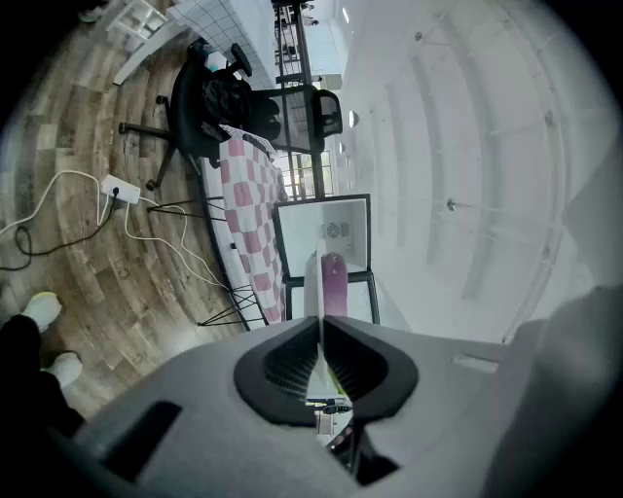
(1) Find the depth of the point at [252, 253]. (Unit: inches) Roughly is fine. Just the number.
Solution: 22
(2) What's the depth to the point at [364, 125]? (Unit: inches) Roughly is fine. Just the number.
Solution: 142
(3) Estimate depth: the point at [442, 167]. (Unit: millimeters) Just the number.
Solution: 2352
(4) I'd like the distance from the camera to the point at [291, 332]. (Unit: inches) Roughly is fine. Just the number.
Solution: 3
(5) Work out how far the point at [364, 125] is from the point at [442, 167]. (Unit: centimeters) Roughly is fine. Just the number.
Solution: 268
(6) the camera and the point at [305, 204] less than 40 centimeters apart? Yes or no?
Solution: No.
